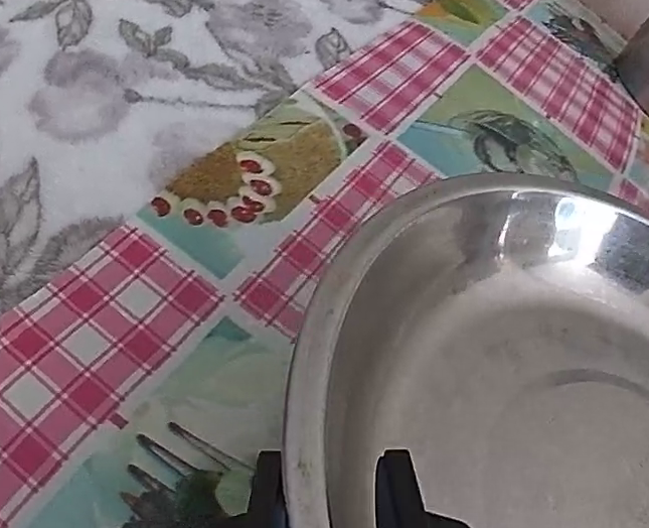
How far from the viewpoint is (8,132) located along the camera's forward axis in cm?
22.6

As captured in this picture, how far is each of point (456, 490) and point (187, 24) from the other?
262mm

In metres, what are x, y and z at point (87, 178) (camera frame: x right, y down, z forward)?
(-0.092, -0.034, 0.226)

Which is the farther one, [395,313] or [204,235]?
[204,235]

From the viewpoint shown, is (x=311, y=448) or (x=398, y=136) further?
(x=398, y=136)

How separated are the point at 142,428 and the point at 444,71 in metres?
0.276

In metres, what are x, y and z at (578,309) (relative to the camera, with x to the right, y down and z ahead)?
(0.085, 0.014, 0.194)

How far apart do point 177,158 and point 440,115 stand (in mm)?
152

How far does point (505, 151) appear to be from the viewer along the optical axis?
1.084 feet

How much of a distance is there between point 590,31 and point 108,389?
51.4 cm

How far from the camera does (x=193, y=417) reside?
18.3cm

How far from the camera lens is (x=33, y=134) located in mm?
230

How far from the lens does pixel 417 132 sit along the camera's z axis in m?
0.310

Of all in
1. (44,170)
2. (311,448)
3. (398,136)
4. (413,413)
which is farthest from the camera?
(398,136)

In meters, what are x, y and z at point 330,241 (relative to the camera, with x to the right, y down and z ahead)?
(0.002, -0.009, 0.248)

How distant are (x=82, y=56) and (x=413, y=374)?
21.4 cm

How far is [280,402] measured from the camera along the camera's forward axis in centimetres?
19.9

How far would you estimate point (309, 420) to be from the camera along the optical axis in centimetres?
11.4

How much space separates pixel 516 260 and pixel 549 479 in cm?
6.9

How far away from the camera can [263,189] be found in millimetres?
251

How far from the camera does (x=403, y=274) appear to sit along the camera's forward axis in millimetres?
159

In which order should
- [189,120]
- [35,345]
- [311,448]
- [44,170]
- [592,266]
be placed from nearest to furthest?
[311,448]
[35,345]
[592,266]
[44,170]
[189,120]
